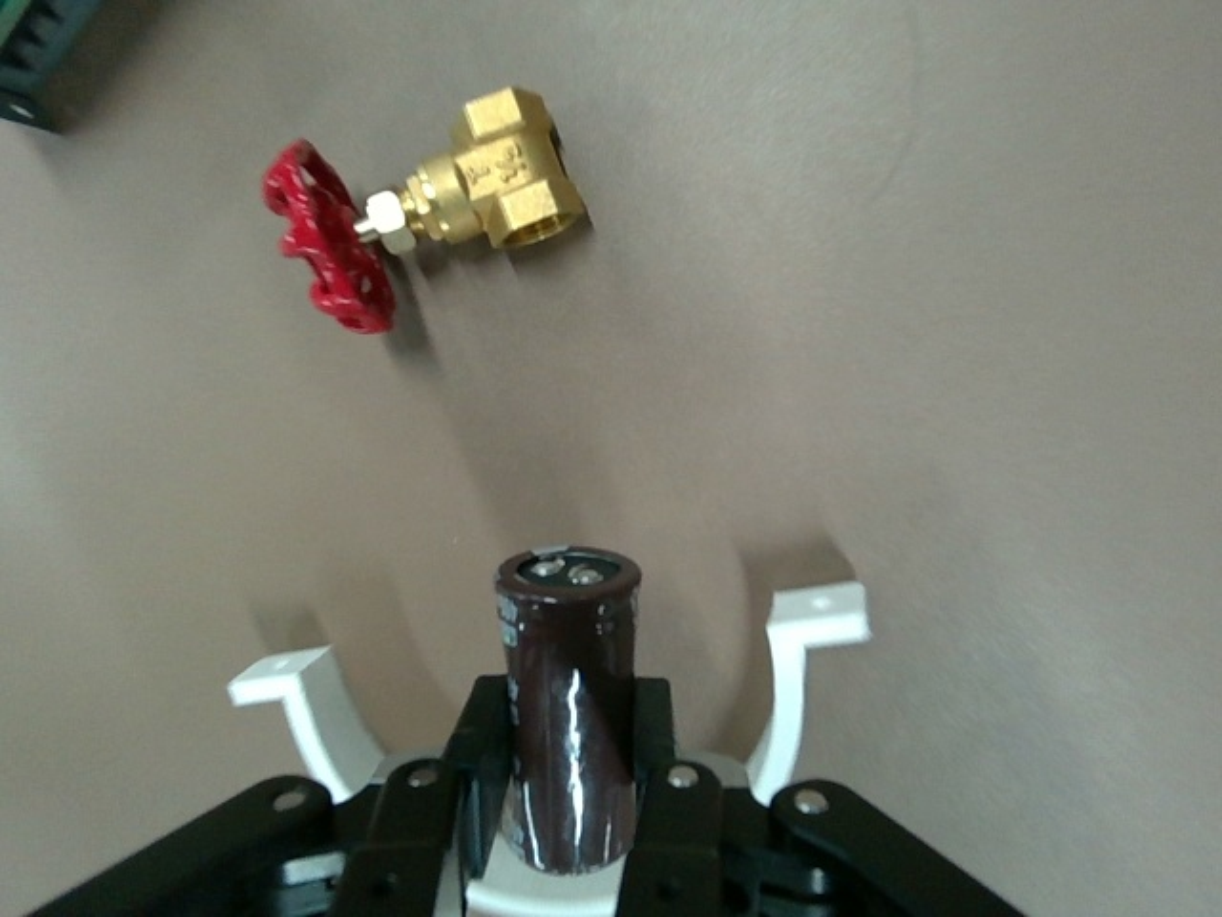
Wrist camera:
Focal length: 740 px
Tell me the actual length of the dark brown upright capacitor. I'd guess 2.6 inches.
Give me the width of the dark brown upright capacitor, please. It's about 1.0 inches across.
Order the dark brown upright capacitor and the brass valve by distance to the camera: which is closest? The dark brown upright capacitor is nearer the lens.
